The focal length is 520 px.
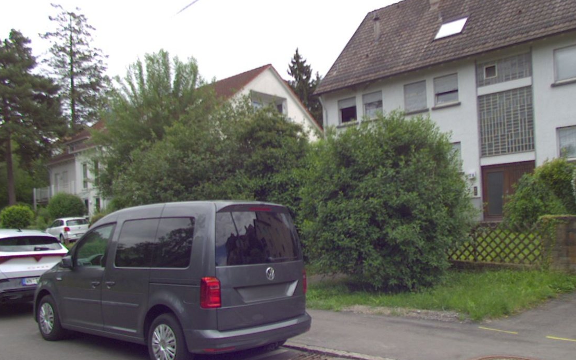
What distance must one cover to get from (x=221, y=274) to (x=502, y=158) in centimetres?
1801

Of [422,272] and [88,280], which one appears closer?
[88,280]

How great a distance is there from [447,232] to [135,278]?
5.88m

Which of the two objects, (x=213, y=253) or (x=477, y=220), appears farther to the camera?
(x=477, y=220)

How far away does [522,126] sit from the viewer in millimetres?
20180

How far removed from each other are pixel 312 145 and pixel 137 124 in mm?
18015

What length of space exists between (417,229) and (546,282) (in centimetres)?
227

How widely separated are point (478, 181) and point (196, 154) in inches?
268

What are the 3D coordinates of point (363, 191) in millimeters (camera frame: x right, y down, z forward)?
(1376, 219, 9525)

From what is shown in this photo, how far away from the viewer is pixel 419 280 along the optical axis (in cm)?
919

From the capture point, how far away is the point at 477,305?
7268 millimetres

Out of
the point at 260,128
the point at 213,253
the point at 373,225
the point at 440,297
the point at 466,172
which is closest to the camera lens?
the point at 213,253

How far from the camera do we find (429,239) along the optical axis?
9223mm

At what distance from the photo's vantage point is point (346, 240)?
9024 millimetres

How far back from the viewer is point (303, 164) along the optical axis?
43.2 ft

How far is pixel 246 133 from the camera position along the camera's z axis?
13431 mm

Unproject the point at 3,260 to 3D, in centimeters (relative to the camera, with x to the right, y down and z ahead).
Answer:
(-469, 129, 848)

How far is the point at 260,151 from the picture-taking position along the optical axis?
516 inches

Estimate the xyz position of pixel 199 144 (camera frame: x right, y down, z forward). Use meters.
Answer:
(-2.35, -0.90, 13.88)

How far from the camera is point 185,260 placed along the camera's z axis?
5.10 metres

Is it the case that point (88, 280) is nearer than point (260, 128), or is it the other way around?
point (88, 280)

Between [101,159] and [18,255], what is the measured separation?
24231 mm

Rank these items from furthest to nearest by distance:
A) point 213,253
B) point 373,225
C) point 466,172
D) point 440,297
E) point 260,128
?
point 260,128, point 466,172, point 373,225, point 440,297, point 213,253
